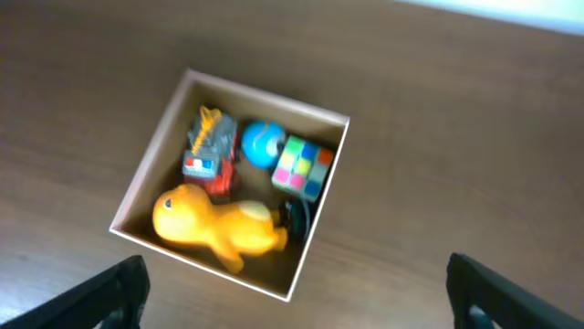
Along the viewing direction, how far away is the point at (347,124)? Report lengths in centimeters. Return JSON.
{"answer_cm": 30.5}

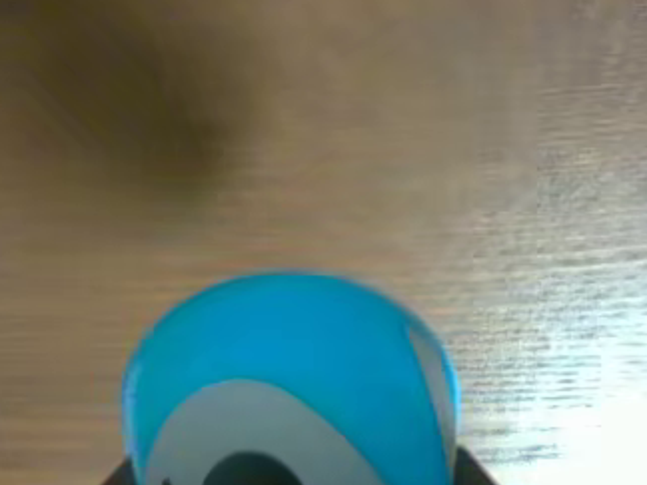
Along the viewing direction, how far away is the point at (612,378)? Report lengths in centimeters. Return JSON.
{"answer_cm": 18.9}

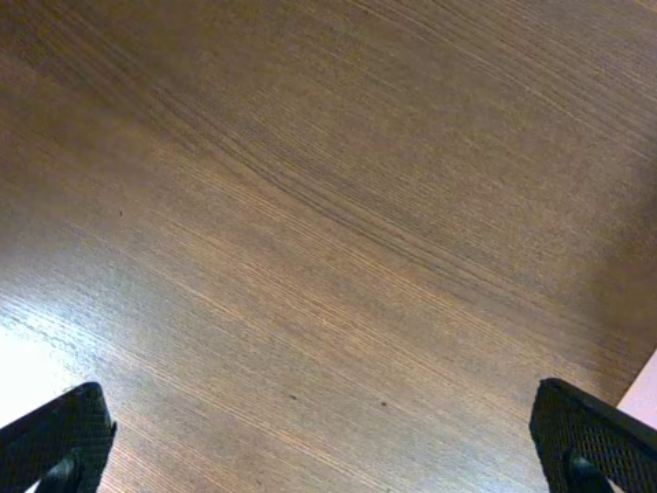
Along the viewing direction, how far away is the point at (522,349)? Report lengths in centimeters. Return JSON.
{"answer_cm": 35.8}

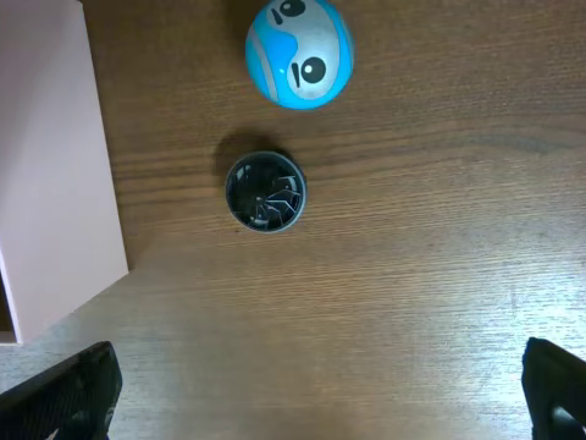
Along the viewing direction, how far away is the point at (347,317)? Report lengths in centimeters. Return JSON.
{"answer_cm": 29.2}

